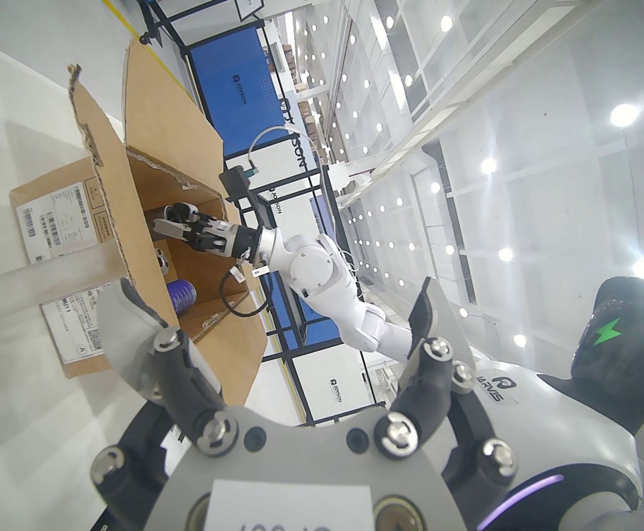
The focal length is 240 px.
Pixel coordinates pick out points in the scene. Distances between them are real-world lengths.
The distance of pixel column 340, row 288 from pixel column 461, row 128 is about 4.01 m.
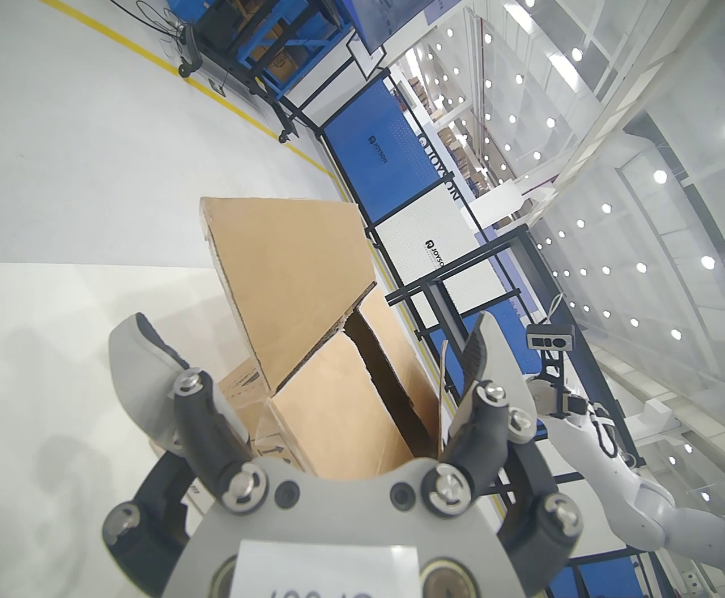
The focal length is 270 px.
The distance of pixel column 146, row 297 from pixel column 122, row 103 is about 1.51 m.
